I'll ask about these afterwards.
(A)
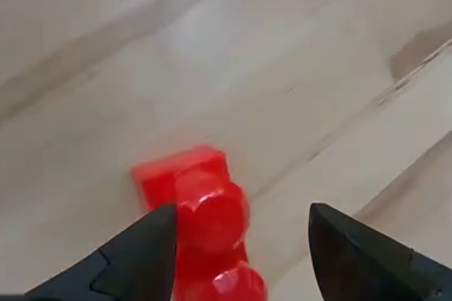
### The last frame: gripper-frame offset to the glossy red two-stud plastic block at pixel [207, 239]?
left: 12 millimetres, down: 8 millimetres, forward: 3 millimetres

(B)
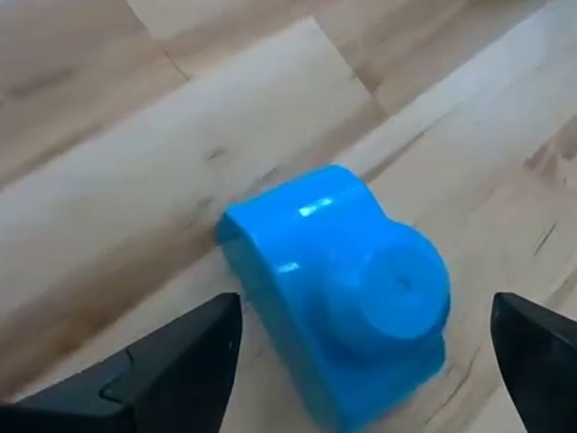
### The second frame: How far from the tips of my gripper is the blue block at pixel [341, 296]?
27 millimetres

